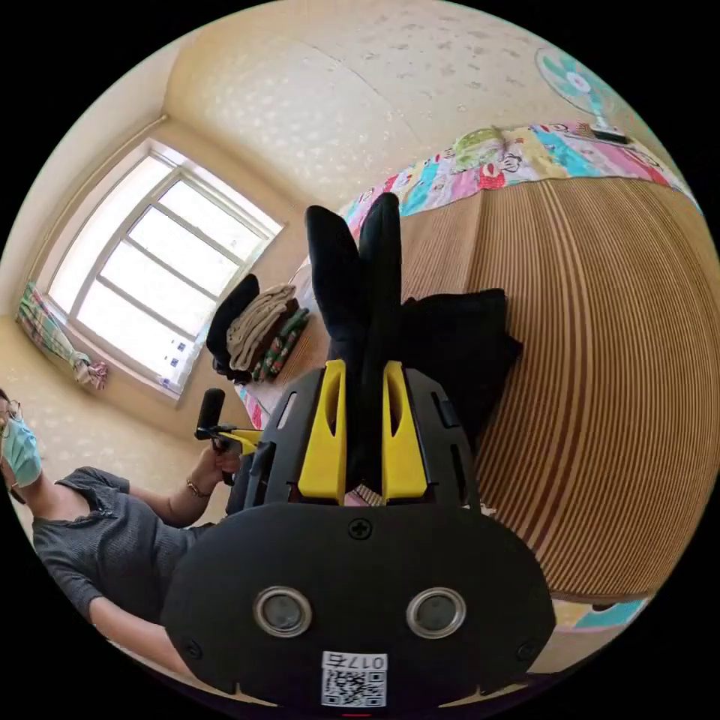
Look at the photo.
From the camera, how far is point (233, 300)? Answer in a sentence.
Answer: Seen from the camera, point (233, 300) lies at a depth of 67.9 cm.
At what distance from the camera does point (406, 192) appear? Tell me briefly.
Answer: The depth at point (406, 192) is 82.6 cm.
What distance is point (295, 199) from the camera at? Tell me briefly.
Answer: Point (295, 199) sits 160.8 cm from the camera.
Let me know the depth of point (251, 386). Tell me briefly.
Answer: The camera sees point (251, 386) at a depth of 95.2 cm.
